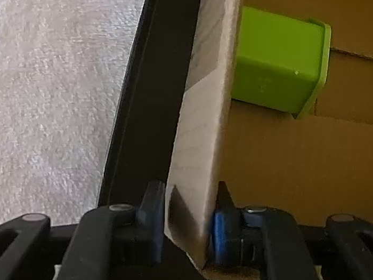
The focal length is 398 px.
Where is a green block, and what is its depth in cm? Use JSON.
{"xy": [280, 65], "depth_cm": 17.9}
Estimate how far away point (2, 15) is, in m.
0.21
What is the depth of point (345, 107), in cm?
22.3
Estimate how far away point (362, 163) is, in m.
0.21
